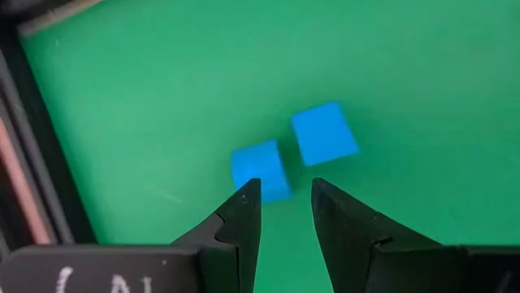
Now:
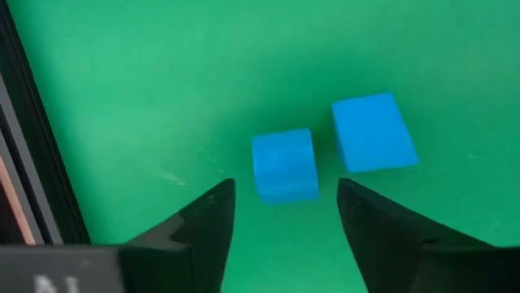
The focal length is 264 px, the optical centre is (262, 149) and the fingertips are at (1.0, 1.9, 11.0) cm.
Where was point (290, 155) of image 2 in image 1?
[262, 162]
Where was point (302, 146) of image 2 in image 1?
[270, 153]
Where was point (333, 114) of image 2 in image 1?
[293, 125]
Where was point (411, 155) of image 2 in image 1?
[353, 145]
